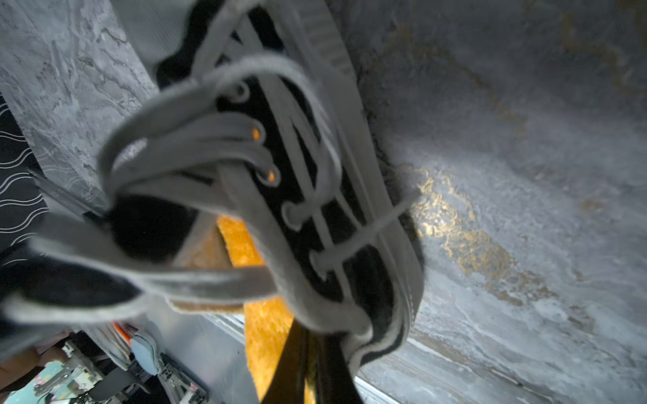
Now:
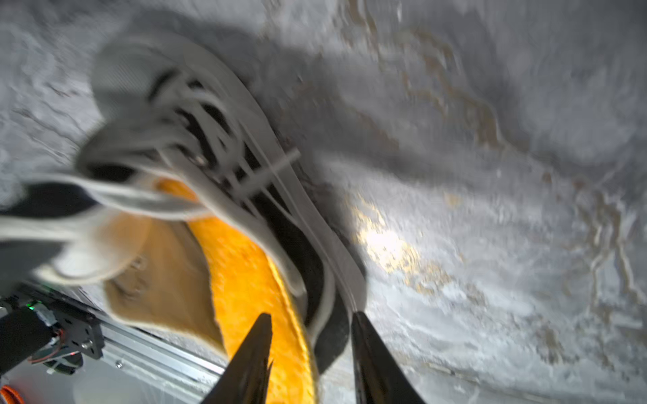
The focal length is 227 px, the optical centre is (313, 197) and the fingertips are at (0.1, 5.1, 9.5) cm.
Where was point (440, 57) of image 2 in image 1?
out of view
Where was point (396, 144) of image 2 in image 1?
[521, 122]
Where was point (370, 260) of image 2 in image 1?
[444, 256]
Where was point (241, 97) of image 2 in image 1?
[327, 45]
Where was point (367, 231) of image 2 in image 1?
[449, 225]
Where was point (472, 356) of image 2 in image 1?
[552, 376]
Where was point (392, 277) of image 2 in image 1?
[469, 278]
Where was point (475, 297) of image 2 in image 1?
[581, 321]
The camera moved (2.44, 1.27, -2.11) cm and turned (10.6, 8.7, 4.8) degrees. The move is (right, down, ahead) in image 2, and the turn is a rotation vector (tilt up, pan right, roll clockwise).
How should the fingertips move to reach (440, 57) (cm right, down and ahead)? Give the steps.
In image 1: out of view, so can't triangulate
Depth by eye ~ 12.6 cm
Right of the camera ~ 7.1 cm
Down from the camera ~ -7.3 cm
Offset = (right, down, depth) - fingertips = (7.1, -7.3, 12.6) - (0.1, 5.1, 9.5) = (7.0, -12.4, 3.1) cm
Between the fingers? no
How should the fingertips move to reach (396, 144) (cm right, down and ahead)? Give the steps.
In image 1: (521, 122)
Lens distortion: small
Without the rotation = (521, 122) rotated by (-10.6, -8.7, -4.8) degrees = (454, 159)
Parallax in x = 454 - 396 = 58 px
Pixels from centre = 454 - 313 = 141 px
Depth = (focal length * move right - pixels from centre * move ahead) / parallax = (227 * 2.44 - 141 * (-2.11)) / 58 = (553.88 - (-297.51)) / 58 = 851.39 / 58 = 14.7 cm
Right of the camera ~ 5.4 cm
Down from the camera ~ -3.2 cm
Offset = (right, down, depth) - fingertips = (5.4, -3.2, 14.7) - (0.1, 5.1, 9.5) = (5.3, -8.3, 5.2) cm
Between the fingers? no
